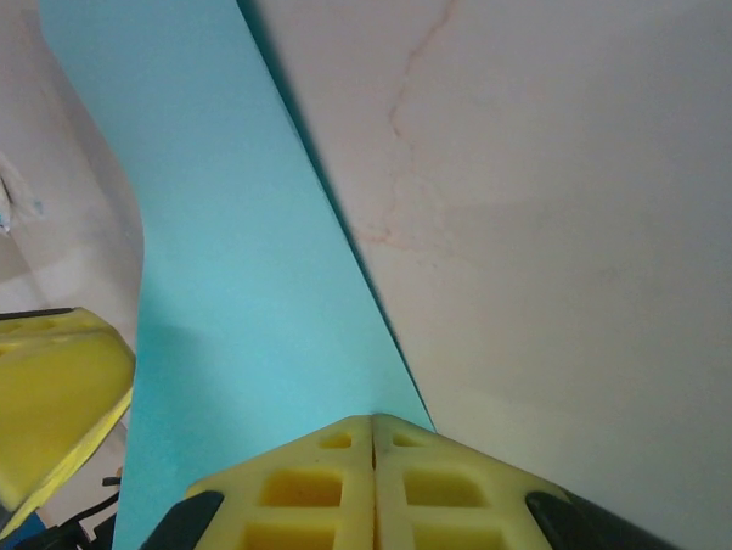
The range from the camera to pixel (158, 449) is 0.145m.
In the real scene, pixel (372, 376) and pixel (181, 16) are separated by 0.069m, point to point.
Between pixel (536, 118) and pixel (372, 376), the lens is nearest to pixel (536, 118).
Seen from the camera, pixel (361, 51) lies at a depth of 0.056m.
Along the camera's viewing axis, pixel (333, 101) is 0.063m out.
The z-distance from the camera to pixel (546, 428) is 0.060m.
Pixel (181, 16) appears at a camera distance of 0.079m.
